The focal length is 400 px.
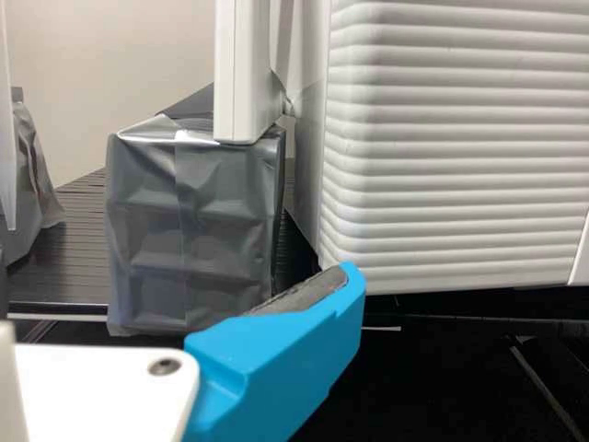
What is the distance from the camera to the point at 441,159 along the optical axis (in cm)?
18.1

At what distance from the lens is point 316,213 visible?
0.230m

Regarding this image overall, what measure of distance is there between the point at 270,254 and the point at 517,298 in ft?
0.599

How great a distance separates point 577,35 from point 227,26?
0.487ft

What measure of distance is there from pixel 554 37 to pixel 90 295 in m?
0.297

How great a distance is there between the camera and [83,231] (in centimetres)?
38.7

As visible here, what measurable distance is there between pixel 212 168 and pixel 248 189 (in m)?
0.021

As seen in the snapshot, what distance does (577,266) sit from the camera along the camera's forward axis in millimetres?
207

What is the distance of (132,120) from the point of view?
701 millimetres

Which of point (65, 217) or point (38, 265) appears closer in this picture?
point (38, 265)

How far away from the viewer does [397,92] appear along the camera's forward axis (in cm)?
17.0

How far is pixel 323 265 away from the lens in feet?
0.722

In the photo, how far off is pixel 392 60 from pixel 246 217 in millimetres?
101

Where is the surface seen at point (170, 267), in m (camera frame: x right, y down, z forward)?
(-0.068, 0.025, 0.221)

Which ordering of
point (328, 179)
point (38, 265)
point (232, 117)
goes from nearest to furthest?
1. point (232, 117)
2. point (328, 179)
3. point (38, 265)

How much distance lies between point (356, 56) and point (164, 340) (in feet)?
0.638

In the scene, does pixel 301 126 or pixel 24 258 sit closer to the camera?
pixel 301 126

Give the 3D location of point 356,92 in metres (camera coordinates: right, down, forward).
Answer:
(0.026, -0.055, 0.171)

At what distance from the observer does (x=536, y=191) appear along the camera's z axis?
190 mm

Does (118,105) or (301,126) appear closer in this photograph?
(301,126)

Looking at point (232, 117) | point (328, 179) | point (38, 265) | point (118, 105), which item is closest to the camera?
point (232, 117)

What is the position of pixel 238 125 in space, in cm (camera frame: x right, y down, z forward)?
(-2.5, -4.4, 18.5)

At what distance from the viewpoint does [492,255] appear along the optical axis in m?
0.198
